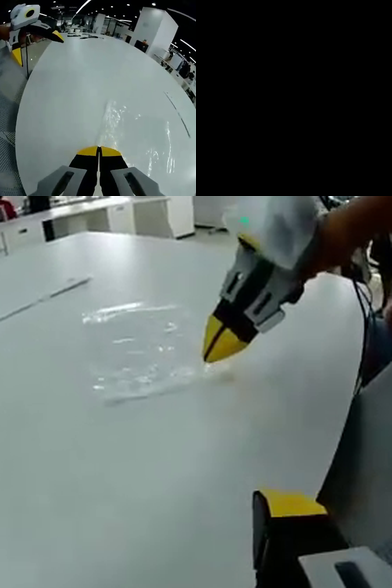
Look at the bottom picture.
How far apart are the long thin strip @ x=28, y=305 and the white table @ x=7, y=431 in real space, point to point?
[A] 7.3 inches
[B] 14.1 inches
[B]
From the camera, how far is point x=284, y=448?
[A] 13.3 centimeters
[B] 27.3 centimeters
[B]
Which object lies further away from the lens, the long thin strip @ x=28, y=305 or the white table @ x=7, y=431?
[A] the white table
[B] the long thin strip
[B]
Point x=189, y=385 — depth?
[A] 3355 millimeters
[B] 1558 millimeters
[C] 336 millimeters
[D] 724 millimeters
[C]
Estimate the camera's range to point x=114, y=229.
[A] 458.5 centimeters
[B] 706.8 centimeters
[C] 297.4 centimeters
[C]
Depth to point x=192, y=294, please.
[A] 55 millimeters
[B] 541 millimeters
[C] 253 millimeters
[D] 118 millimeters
[B]
